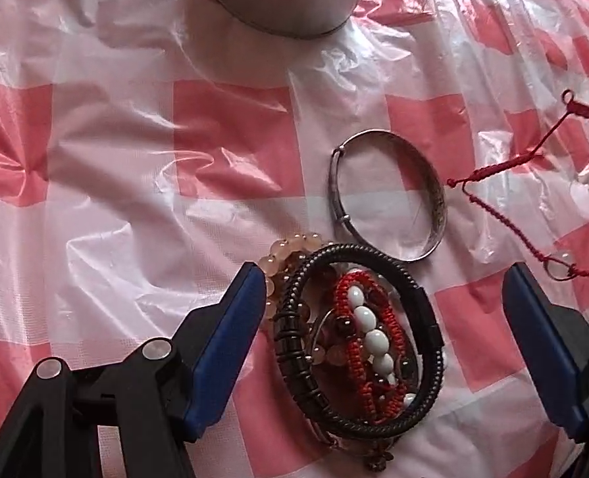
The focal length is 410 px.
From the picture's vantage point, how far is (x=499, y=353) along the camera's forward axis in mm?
184

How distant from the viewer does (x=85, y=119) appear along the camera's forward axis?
148mm

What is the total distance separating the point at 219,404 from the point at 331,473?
7.7 cm

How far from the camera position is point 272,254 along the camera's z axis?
0.163m

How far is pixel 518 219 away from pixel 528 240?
0.015 m

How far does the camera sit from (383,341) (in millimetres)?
142

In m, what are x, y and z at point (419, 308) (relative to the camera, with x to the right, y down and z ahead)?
(0.052, 0.030, 0.166)

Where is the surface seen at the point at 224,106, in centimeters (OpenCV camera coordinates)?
(-3.3, -5.8, 17.3)

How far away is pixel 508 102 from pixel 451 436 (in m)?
0.236

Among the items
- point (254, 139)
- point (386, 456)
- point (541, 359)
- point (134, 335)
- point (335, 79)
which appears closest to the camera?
point (541, 359)

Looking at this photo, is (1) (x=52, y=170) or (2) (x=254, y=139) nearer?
(1) (x=52, y=170)

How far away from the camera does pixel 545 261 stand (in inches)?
8.50

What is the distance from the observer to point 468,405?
17.0 cm

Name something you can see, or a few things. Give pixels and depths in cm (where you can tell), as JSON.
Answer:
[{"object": "held cord", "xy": [555, 183]}, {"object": "red-and-white checked plastic sheet", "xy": [55, 104], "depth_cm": 14.5}]

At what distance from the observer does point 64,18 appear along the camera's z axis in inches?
5.90

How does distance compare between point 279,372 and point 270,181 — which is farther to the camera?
point 270,181

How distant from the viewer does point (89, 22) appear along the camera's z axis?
0.155m

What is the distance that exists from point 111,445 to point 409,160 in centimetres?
18.9
